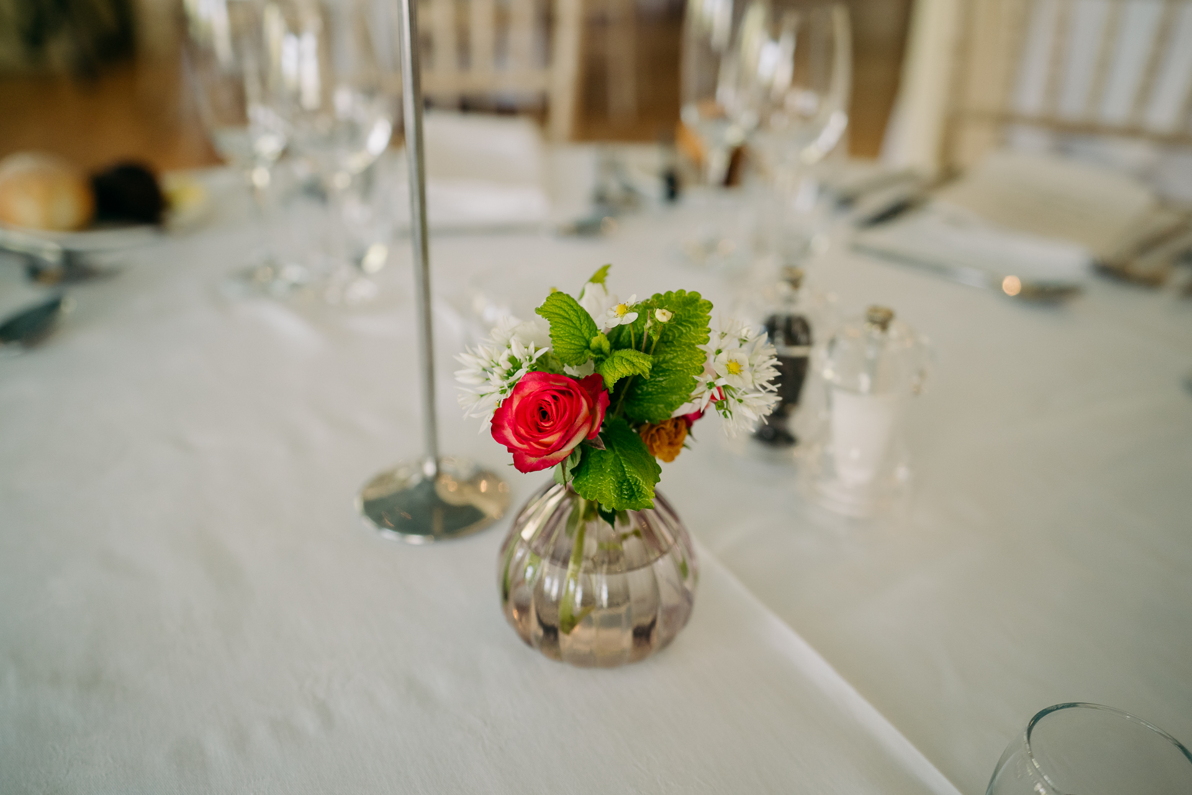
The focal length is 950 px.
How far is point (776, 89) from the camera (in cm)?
71.6
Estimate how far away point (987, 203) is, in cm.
82.2
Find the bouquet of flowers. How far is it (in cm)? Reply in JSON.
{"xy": [615, 386], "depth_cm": 35.2}
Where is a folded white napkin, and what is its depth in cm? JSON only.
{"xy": [975, 247], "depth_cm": 76.8}
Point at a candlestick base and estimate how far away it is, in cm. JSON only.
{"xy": [433, 500], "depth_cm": 46.8}
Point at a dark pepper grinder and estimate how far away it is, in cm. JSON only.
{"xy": [790, 356], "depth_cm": 49.2}
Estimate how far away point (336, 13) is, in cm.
60.3
